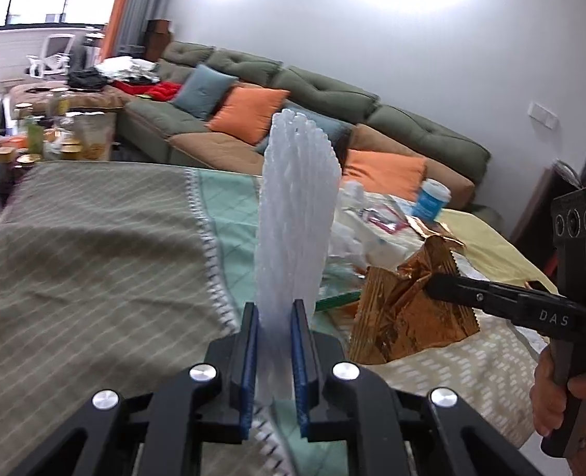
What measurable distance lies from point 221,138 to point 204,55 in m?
1.12

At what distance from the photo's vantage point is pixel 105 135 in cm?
93.3

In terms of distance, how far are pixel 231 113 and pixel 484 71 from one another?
5.036 ft

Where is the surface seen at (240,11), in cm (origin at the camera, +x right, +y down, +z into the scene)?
(-42.4, -193.5, 220.0)

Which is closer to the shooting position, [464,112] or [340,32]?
[464,112]

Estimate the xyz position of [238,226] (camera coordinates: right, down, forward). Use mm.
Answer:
(-58, -12, 338)

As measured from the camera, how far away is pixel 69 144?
79.0 centimetres

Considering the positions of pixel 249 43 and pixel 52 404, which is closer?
pixel 52 404

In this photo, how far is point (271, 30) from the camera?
6.841 feet

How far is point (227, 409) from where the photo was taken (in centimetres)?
6.8

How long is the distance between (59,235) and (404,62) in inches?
76.76

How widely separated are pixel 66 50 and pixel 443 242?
4.26 metres

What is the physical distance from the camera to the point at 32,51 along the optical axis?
259.4 centimetres

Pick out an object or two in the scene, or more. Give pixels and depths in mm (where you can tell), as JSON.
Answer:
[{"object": "green sofa", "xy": [320, 92], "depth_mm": 1736}, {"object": "white foam net sleeve", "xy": [298, 218]}]

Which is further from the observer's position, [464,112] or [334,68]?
[334,68]

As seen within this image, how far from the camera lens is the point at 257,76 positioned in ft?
6.49

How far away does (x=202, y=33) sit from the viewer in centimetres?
251.1

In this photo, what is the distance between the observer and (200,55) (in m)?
2.25
